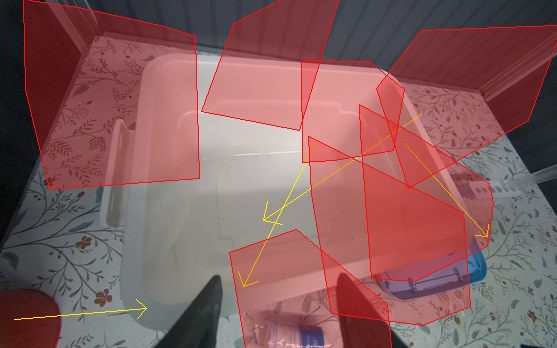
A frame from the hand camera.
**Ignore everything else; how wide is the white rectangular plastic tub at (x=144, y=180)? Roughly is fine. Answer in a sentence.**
The estimated width of the white rectangular plastic tub at (x=144, y=180) is 0.24 m.

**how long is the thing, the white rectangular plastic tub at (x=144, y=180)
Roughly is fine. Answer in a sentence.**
In real life, the white rectangular plastic tub at (x=144, y=180) is about 0.35 m long.

